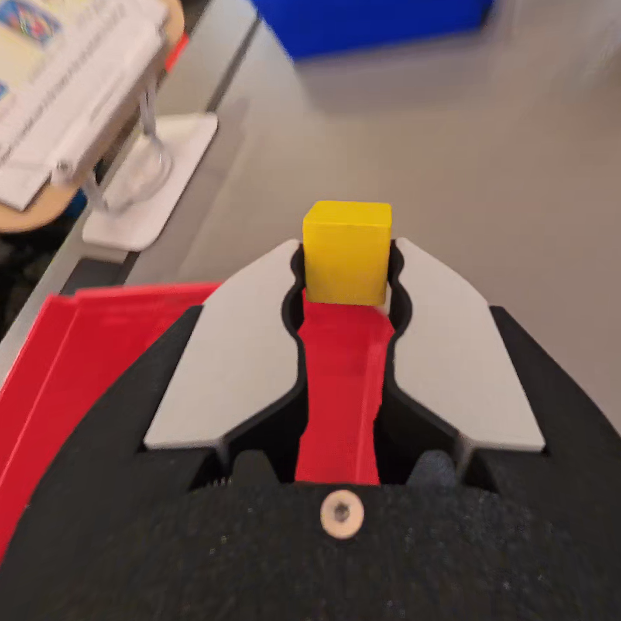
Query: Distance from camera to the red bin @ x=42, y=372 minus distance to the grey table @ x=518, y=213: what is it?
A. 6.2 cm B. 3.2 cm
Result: A.
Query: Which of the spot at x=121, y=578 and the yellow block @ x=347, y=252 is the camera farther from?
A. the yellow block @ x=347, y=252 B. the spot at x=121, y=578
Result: A.
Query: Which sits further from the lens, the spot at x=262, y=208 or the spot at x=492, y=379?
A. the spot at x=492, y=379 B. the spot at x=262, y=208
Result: B.
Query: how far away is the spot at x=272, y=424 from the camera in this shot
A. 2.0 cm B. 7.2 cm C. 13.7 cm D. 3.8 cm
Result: B.
